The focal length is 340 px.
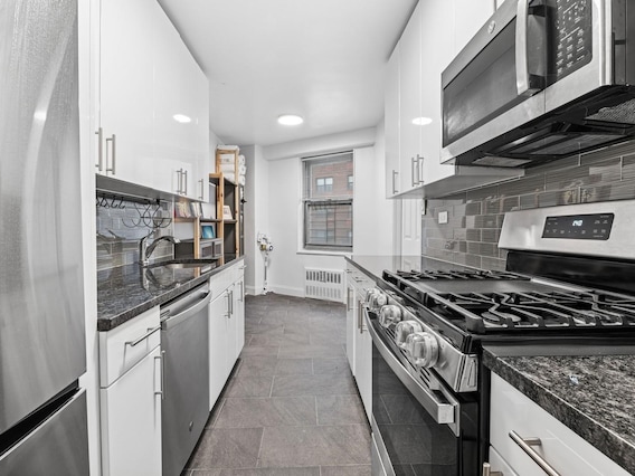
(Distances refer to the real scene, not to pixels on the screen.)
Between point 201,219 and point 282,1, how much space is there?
2207 millimetres

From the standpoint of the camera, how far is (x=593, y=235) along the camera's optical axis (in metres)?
1.07

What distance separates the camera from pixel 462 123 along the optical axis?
4.36 feet

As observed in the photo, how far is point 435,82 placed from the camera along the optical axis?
173 cm

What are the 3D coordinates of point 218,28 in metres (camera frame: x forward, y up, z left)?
(2.28, 1.42, 0.67)

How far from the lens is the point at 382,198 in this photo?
4610mm

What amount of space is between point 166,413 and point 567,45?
1.71 metres

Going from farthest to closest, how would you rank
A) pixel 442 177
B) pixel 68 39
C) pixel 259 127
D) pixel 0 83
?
1. pixel 259 127
2. pixel 442 177
3. pixel 68 39
4. pixel 0 83

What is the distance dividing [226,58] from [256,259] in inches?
130

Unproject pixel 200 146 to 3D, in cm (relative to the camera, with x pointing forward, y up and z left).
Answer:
(261, 71, 91)

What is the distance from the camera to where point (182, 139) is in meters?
2.23

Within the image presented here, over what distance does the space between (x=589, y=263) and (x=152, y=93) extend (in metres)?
2.04

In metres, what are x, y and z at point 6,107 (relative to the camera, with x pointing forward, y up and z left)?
(0.60, 0.24, 0.57)

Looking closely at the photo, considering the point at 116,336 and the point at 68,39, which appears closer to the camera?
the point at 68,39

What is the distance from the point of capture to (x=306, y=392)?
2370 mm

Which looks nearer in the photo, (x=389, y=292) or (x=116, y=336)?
(x=116, y=336)

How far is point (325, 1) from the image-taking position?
205cm

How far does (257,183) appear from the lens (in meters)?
5.50

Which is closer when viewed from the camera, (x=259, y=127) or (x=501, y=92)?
(x=501, y=92)

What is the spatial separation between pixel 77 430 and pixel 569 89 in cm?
142

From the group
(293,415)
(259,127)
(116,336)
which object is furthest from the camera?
(259,127)

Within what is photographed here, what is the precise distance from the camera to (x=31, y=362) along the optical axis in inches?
26.0

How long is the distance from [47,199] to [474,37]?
54.8 inches
